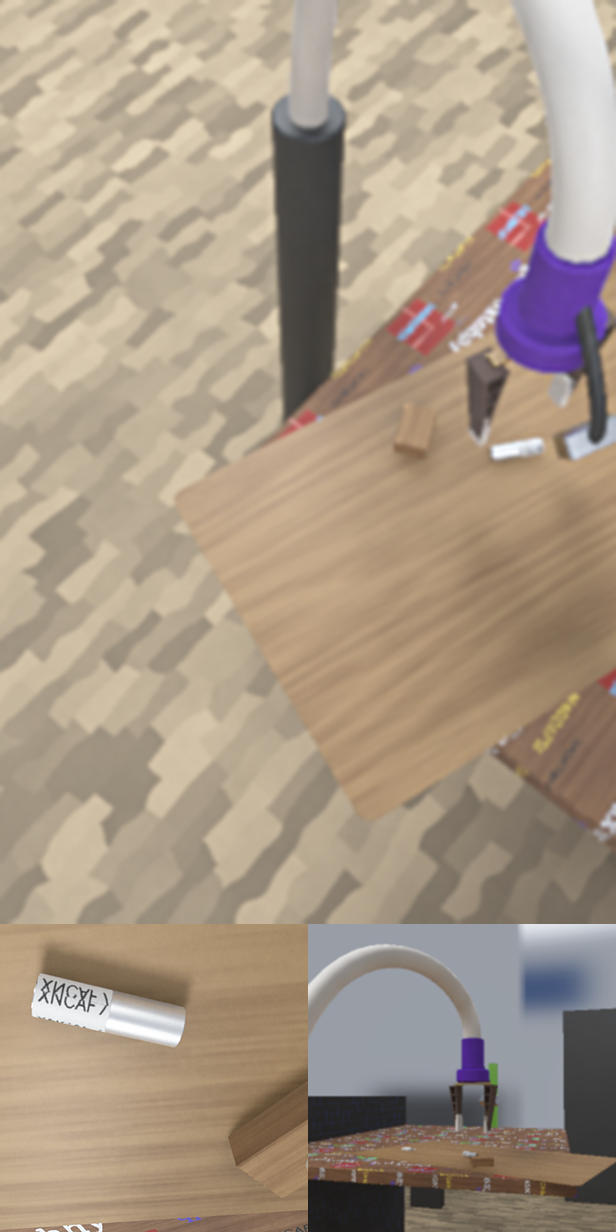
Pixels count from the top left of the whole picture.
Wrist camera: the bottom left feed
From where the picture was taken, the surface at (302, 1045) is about 15.9 cm away.
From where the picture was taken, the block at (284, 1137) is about 16.2 cm away.
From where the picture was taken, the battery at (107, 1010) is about 13.1 cm away.
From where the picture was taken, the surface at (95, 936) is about 13.0 cm away.
